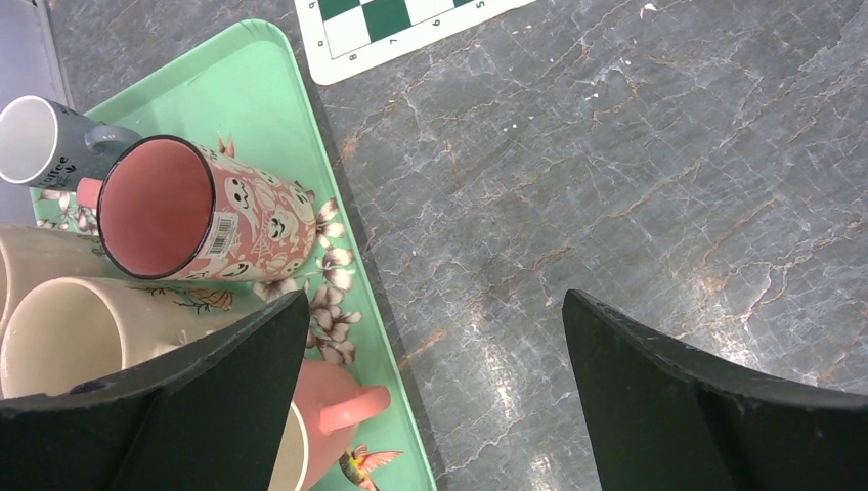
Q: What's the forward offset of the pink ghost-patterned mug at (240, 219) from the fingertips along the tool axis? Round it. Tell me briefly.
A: 10 centimetres or so.
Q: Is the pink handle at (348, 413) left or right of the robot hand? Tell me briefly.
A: left
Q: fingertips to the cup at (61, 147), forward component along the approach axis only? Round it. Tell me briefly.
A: Approx. 19 centimetres.
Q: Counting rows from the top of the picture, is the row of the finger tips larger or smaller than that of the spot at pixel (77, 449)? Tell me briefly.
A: The row number is smaller for the finger tips.
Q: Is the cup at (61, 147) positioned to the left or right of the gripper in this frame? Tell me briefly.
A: Easy: left.
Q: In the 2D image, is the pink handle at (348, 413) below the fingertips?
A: Yes.
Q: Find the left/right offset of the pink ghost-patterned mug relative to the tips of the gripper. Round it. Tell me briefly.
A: About 12 centimetres to the left, I think.
